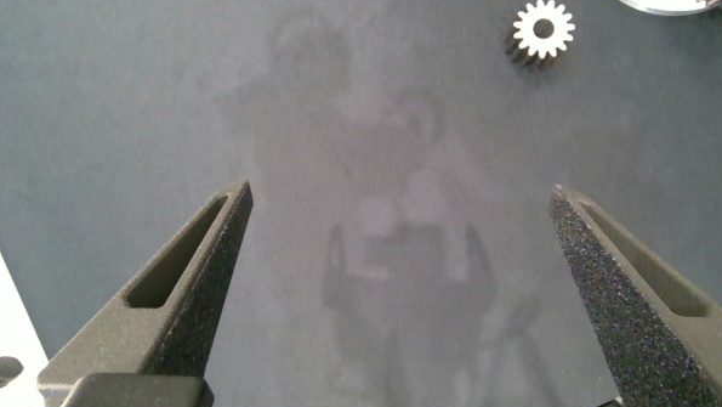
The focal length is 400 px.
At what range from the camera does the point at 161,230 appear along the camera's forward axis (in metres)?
0.329

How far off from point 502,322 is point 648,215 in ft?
0.450

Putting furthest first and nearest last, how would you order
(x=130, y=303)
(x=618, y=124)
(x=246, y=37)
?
(x=246, y=37) > (x=618, y=124) > (x=130, y=303)

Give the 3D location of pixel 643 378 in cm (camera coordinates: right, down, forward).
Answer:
(5.9, 3.6, 8.0)

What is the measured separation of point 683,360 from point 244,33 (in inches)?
13.42

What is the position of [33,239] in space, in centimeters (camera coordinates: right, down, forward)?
(-28.1, 3.1, 33.9)

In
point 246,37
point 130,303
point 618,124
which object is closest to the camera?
point 130,303

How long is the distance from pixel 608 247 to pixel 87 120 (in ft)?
1.270

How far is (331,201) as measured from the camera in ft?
1.038

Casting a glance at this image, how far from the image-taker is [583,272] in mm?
104

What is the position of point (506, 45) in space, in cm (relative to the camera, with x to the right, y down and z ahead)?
(11.3, -12.3, 30.4)

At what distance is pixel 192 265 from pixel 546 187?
281mm

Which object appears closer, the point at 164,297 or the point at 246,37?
the point at 164,297

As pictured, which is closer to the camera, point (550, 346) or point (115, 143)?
point (550, 346)

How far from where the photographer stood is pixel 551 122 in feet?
0.986

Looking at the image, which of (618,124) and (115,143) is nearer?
(618,124)

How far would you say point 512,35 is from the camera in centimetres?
30.4

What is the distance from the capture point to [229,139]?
0.324 meters

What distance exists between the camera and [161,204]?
1.078 ft

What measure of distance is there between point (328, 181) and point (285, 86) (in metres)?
0.084

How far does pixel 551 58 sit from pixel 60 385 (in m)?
0.317

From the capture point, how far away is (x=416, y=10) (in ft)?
1.019

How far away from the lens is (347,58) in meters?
0.315
